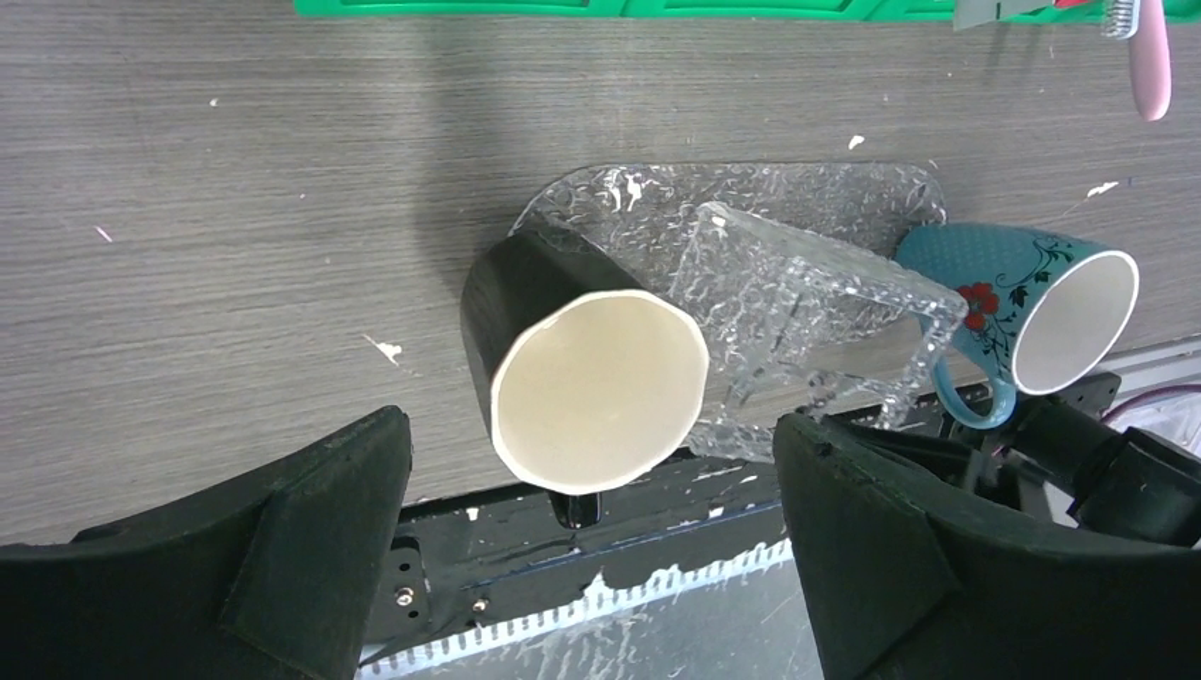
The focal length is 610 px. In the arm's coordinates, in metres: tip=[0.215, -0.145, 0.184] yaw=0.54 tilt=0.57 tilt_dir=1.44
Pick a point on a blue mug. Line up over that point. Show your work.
Blue mug: at (1044, 284)
Going straight down, the gripper lands at: (520, 319)
Offset right in the picture ≈ 0.257 m
Offset up in the picture ≈ -0.020 m (measured in the arm's xy plane; from this camera angle, the point appears above the landing spot)
Picture right, in the arm's axes = (cos(yaw), sin(yaw)) = (cos(0.54), sin(0.54)) = (0.858, 0.514)
Picture up, in the arm's axes = (-sin(yaw), cos(yaw)) = (-0.514, 0.858)
Move = offset right · picture right + offset up · picture up = 0.257 · (0.858, 0.514) + (-0.020) · (-0.514, 0.858) = (0.231, 0.115) m
Target = tip + move = (0.215, -0.145) + (0.231, 0.115) = (0.446, -0.030) m
Length of the move = √(0.231² + 0.115²) = 0.258 m
Lined up before moving (within 0.02 m)? 0.258 ≥ 0.02, so no
